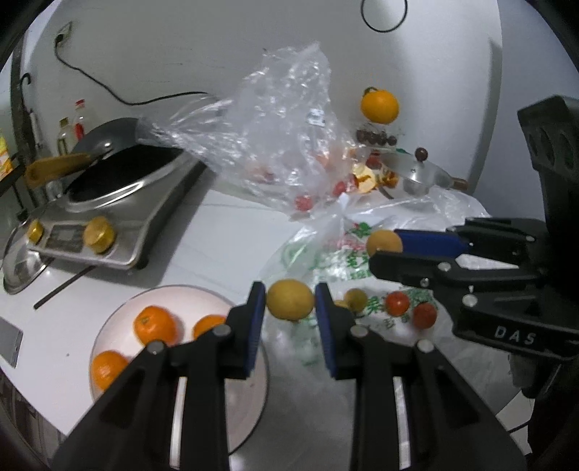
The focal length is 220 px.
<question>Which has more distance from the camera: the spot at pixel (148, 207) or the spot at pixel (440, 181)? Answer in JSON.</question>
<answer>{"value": "spot at pixel (440, 181)"}</answer>
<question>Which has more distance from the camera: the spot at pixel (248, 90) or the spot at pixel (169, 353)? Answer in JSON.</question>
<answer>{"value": "spot at pixel (248, 90)"}</answer>
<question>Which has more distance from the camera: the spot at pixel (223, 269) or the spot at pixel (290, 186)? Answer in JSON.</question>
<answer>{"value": "spot at pixel (290, 186)"}</answer>
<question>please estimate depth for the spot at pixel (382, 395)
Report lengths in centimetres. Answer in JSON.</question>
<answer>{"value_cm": 4.6}</answer>
